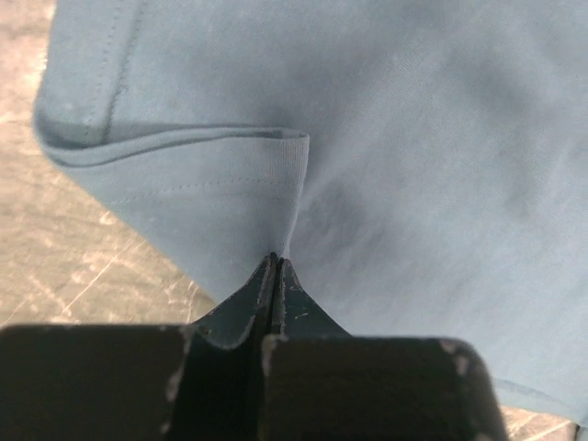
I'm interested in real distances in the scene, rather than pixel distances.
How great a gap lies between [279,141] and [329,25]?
4.4 centimetres

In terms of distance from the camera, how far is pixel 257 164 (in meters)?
0.141

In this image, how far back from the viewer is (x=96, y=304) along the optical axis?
0.167 meters

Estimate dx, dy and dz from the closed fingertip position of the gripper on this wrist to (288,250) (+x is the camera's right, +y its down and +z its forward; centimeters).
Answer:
(0.4, -0.5, 1.8)

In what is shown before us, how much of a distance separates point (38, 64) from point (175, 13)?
0.157 feet

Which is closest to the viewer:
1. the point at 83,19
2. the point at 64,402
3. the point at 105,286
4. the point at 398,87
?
the point at 64,402

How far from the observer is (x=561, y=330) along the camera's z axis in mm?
229

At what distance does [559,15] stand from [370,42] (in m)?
0.071

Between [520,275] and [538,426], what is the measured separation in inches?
7.12

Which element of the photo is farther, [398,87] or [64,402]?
[398,87]

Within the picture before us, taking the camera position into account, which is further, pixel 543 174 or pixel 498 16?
pixel 543 174

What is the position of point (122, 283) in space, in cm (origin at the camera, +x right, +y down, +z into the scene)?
(-7.7, 2.8, 16.3)

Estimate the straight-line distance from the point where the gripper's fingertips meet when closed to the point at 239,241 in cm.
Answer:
2.1

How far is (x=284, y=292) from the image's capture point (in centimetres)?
10.2

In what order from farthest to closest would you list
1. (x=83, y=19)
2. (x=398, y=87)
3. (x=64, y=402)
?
(x=398, y=87), (x=83, y=19), (x=64, y=402)

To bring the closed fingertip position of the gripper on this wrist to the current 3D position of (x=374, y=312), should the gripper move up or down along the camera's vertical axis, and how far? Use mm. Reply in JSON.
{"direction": "down", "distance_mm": 31}

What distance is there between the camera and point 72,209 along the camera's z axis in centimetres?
14.1

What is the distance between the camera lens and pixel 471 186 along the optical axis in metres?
0.165

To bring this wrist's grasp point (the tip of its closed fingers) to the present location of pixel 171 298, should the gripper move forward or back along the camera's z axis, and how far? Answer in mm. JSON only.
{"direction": "forward", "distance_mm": 21}

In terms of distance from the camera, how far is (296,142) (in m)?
0.140

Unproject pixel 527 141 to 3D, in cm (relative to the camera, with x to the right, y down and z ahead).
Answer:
(10.4, -3.6, 15.7)

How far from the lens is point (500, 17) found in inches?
5.05

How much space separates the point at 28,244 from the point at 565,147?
0.237 m

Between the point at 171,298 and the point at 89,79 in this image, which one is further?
the point at 171,298

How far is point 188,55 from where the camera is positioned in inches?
4.70

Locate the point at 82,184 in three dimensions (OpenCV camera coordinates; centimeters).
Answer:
(-7.9, -1.5, 13.4)
